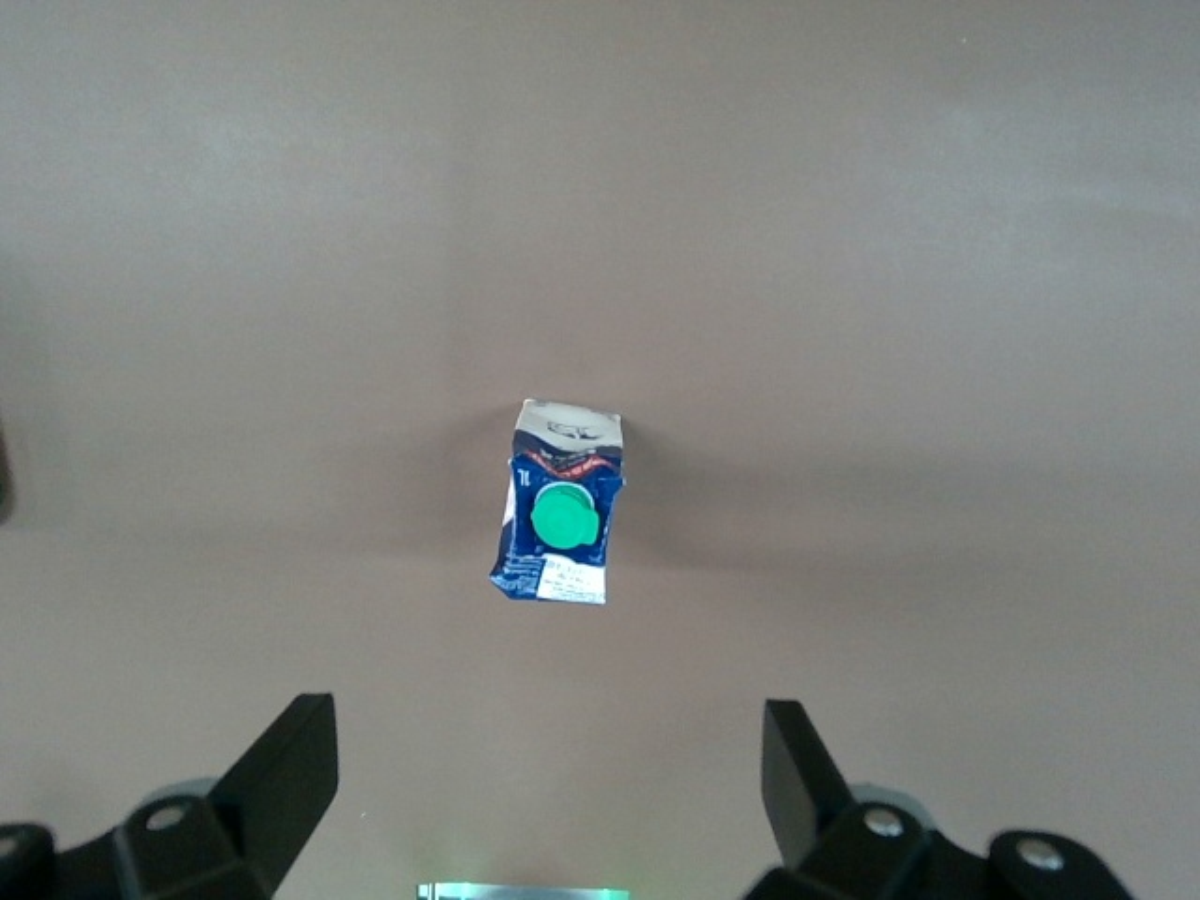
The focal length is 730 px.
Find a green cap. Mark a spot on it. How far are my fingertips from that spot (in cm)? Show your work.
Where the fingertips would meet: pixel (556, 717), depth ~ 16.4 cm
Green cap: pixel (565, 510), depth ~ 37.7 cm
Forward = object depth - fingertip depth = 37.7 - 16.4 = 21.3 cm
Right of the fingertips ~ -1.0 cm
Down from the fingertips ~ -3.0 cm
Straight-line distance = sqrt(forward**2 + right**2 + down**2) = sqrt(21.3**2 + (-1.0)**2 + (-3.0)**2) = 21.5 cm
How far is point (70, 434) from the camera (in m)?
0.555
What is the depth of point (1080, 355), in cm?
55.6
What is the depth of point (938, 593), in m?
0.600
